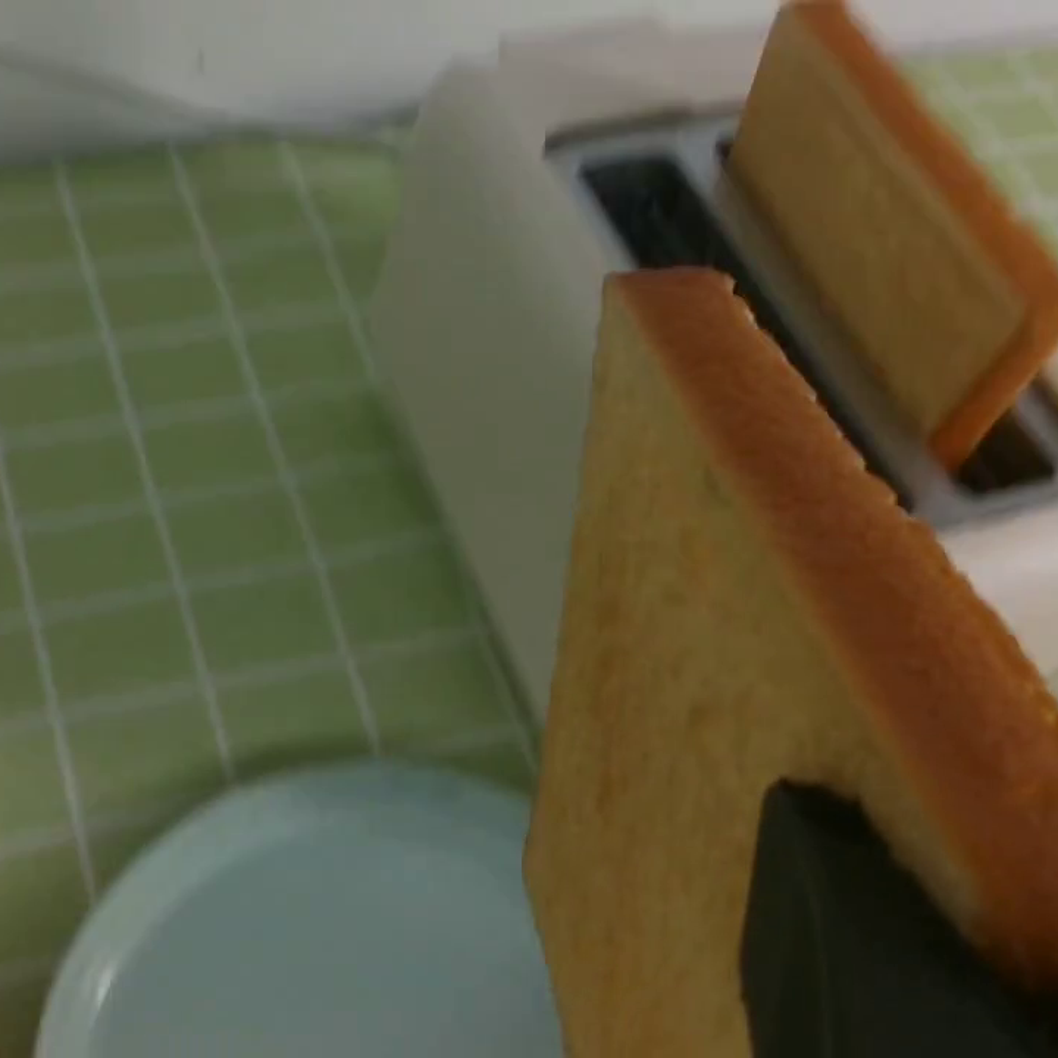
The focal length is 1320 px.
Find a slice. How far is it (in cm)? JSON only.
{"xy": [945, 288], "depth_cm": 30.0}
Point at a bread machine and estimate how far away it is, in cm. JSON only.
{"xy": [566, 188], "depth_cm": 34.3}
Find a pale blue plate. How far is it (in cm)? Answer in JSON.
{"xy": [312, 930], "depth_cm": 38.5}
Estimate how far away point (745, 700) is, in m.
0.130
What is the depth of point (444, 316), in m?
0.401
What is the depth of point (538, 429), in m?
0.358
